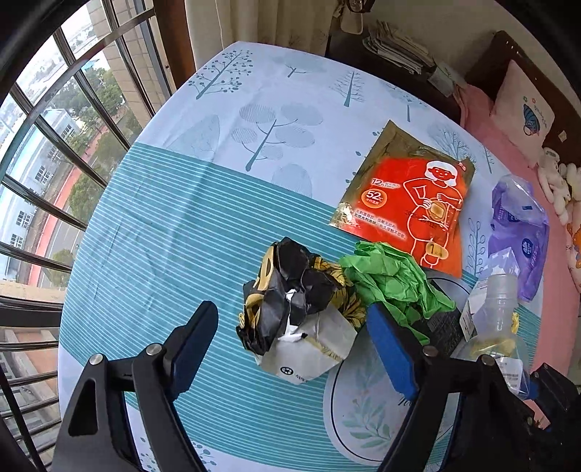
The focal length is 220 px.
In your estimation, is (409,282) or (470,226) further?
(470,226)

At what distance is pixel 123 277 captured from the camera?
14.5 cm

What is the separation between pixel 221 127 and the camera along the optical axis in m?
0.186

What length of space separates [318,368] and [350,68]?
0.352 m

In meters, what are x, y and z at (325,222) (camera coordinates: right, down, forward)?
(0.028, -0.018, 0.173)

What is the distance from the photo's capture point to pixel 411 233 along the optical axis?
154 mm

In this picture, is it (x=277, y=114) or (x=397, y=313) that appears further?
(x=277, y=114)

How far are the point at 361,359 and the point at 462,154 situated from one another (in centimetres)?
29.2

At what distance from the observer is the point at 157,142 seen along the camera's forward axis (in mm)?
176

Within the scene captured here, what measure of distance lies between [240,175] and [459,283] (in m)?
0.232

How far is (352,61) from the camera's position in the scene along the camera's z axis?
0.616m

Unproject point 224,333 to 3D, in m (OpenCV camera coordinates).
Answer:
(-0.047, 0.063, 0.146)

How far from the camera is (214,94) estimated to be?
0.197m

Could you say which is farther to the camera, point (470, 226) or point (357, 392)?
point (470, 226)

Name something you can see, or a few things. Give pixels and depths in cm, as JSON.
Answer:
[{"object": "tree-print cloth", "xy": [181, 218], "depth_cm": 16.2}]

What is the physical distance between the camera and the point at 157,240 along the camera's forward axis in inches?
6.12

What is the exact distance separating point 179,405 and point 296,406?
9.3cm

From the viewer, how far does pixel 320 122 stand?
19.8 cm
